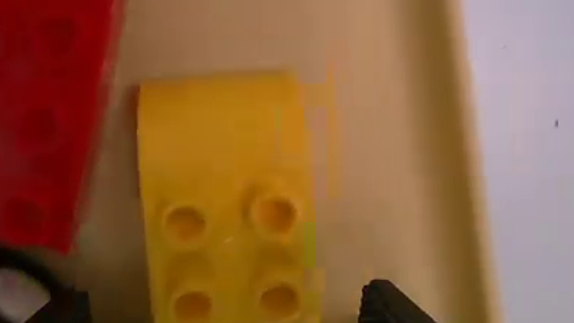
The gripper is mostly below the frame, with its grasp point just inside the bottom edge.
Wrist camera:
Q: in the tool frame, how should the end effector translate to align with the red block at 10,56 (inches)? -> 1.5 inches left; 1.5 inches up.
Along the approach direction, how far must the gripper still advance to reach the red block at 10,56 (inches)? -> 0.9 inches.
